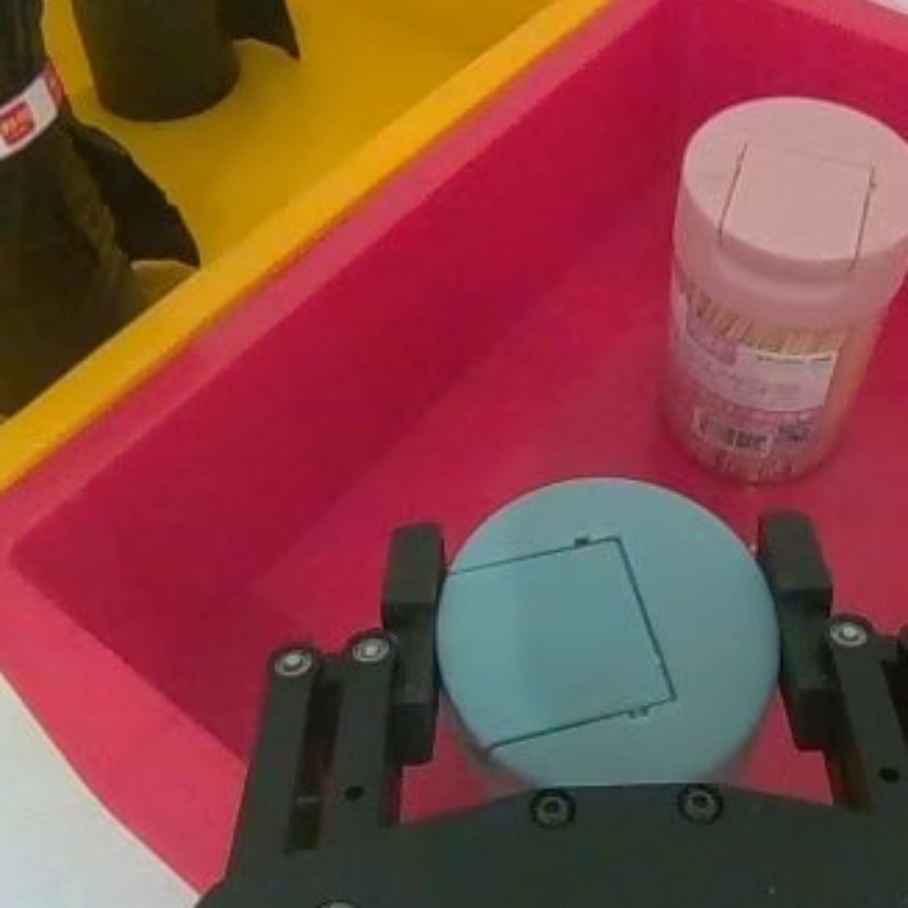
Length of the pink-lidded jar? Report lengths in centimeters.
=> roughly 8.9 centimeters
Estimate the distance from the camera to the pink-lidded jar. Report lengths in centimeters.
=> roughly 21.7 centimeters
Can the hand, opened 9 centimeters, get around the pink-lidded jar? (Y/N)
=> Y
